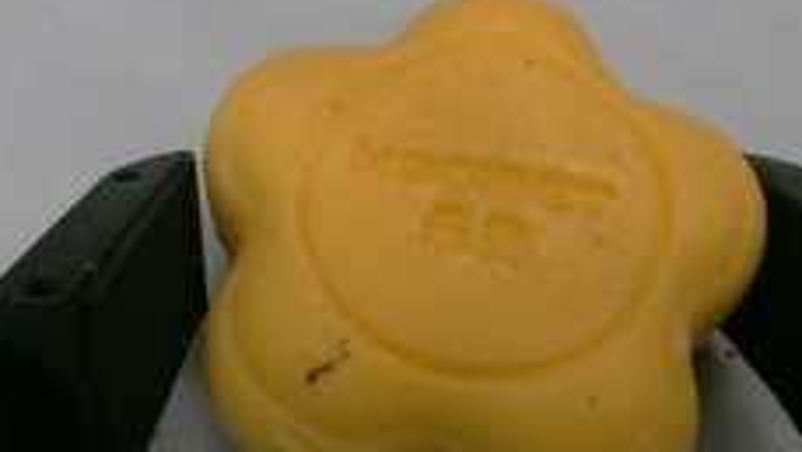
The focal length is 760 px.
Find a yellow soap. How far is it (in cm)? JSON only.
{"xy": [492, 218], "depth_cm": 7.7}
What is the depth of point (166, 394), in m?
0.08
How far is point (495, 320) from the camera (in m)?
0.07
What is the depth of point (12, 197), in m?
0.12
